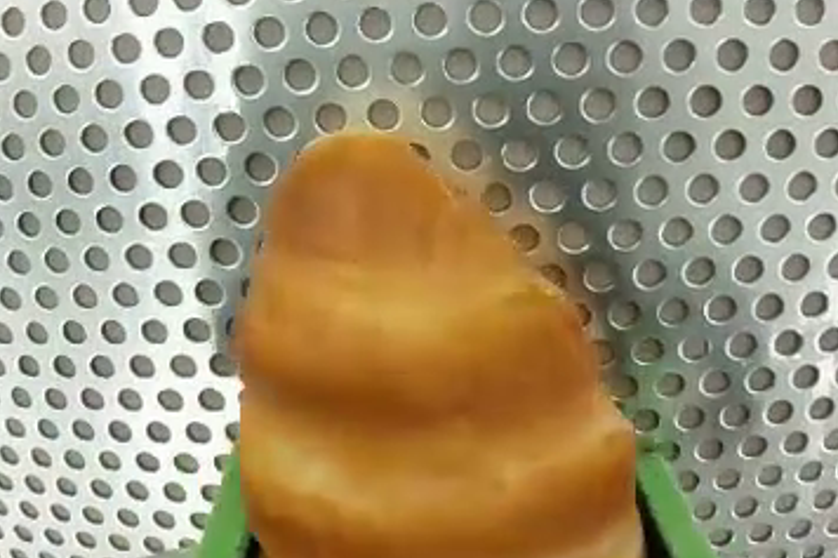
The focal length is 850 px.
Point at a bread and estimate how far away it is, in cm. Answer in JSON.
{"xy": [439, 453], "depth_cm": 10.4}
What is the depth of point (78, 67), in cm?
12.7
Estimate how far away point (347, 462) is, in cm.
10.6
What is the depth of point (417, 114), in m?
0.13
